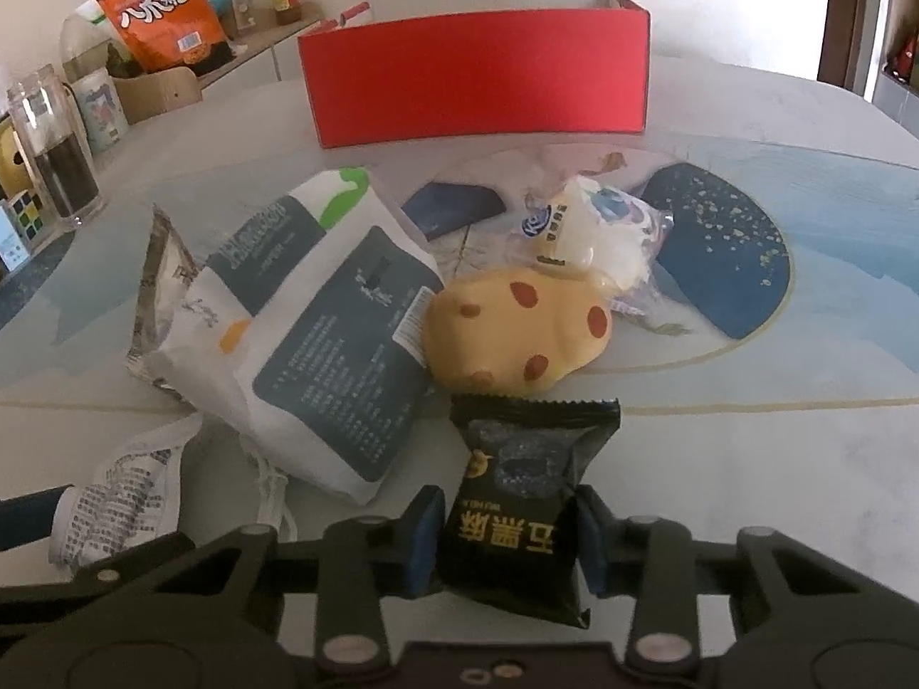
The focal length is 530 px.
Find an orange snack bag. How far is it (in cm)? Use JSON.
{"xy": [155, 3], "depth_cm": 52.9}
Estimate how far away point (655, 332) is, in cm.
24.0
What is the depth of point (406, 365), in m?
0.199
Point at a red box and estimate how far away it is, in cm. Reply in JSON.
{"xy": [428, 58], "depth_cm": 35.2}
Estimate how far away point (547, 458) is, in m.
0.141
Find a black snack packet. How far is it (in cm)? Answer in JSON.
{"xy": [507, 546], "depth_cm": 12.8}
